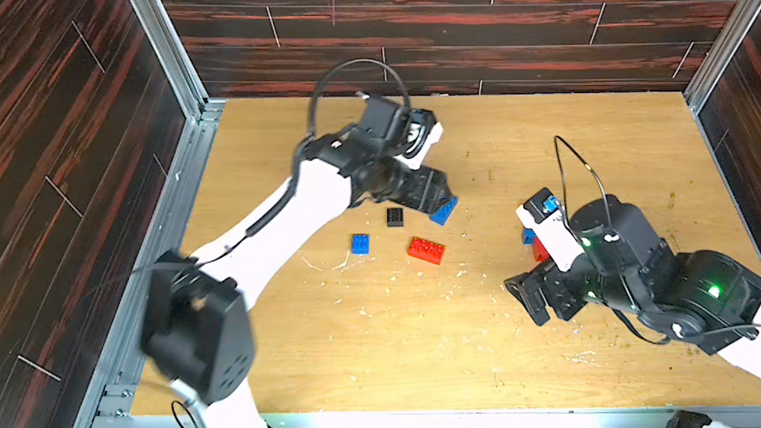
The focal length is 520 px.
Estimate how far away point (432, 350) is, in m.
0.875
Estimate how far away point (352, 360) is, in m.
0.889
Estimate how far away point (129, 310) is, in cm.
96.3
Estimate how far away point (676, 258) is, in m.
0.522
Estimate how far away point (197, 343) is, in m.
0.458
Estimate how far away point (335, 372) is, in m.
0.853
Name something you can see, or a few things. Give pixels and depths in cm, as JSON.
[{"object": "red long lego", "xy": [420, 248], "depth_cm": 96.7}]
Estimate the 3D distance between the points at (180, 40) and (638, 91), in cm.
105.5
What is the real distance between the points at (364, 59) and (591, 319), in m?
0.699
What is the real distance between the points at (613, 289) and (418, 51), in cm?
72.9
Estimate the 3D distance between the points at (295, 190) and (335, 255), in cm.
45.3
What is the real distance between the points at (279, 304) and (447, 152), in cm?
46.3
